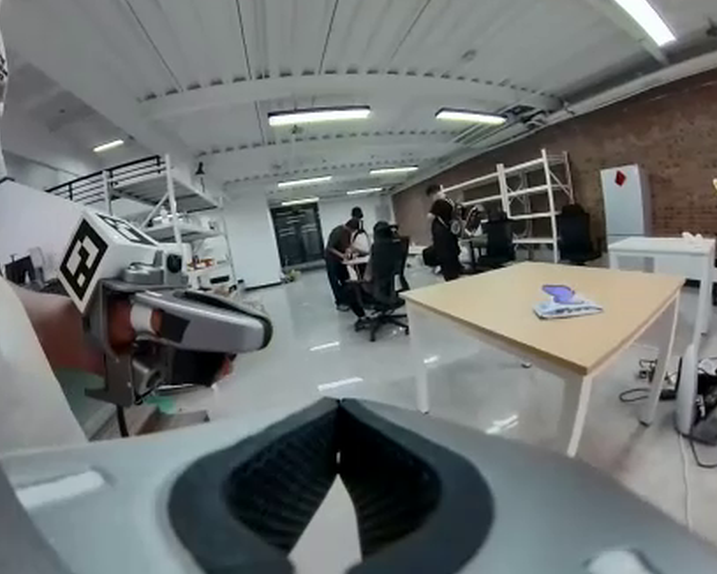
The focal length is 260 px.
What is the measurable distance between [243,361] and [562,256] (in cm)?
461.9

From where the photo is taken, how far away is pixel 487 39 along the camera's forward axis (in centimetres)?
198.4

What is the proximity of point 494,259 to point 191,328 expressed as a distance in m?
4.823

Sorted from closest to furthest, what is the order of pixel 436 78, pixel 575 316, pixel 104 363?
1. pixel 104 363
2. pixel 575 316
3. pixel 436 78

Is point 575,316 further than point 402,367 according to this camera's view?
No

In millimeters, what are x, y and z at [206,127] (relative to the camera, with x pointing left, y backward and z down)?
(2107, -3005, -2227)

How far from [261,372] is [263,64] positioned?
3.094 meters

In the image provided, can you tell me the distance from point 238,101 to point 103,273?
3.083 metres

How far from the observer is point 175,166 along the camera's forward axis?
3210 mm

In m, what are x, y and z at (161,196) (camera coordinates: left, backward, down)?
(2.089, -2.295, -0.946)

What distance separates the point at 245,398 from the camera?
2019mm

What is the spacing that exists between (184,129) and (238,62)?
155.9 centimetres

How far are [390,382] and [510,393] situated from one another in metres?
0.893

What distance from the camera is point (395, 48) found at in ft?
6.982

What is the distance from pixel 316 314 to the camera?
4217mm

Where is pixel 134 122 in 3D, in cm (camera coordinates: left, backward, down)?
(235.5, -195.3, -172.6)

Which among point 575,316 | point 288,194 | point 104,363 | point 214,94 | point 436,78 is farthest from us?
point 288,194

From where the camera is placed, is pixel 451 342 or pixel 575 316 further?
pixel 451 342

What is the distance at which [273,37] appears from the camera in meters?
1.689

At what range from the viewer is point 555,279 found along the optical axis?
1.214 m

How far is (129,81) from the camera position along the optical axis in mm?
1576

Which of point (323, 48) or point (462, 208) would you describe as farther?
point (462, 208)

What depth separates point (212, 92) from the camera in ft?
7.059
